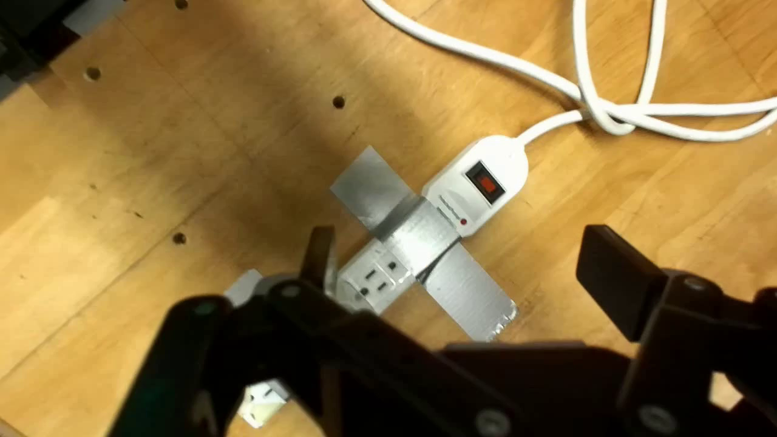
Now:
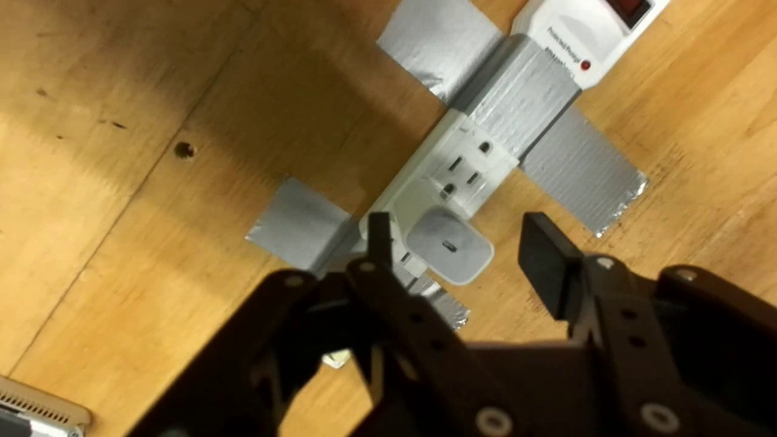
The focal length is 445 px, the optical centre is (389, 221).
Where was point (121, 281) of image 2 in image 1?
[101, 332]
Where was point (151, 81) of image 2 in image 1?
[170, 189]
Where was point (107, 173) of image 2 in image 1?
[118, 246]
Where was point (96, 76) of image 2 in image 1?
[133, 180]
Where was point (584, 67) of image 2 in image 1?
[462, 222]
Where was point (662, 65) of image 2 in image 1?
[525, 229]
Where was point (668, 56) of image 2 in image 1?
[528, 224]
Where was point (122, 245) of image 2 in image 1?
[112, 302]
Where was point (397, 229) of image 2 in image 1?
hidden
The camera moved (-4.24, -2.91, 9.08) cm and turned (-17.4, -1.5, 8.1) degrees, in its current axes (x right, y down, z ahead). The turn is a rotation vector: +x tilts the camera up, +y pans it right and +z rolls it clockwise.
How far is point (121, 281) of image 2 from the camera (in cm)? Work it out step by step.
Same point in image 1: (101, 332)
Lens distortion: small
Corrected for the turn = (101, 332) rotated by (17.4, 1.5, -8.1) degrees = (136, 231)
Parallax in y = 231 - 281 = -50 px
Pixels from centre = 231 - 221 = 10 px
Depth = (focal length * move down - pixels from centre * move ahead) / parallax = (445 * (-2.91) - 10 * 9.08) / (-50) = (-1294.95 - 90.8) / (-50) = -1385.75 / (-50) = 27.7 cm
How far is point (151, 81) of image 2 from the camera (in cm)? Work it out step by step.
Same point in image 1: (170, 189)
Lens distortion: small
Corrected for the turn = (170, 189) rotated by (17.4, 1.5, -8.1) degrees = (159, 81)
Parallax in x = 159 - 151 = 8 px, too small to triangulate
Depth ~ 23.7 cm
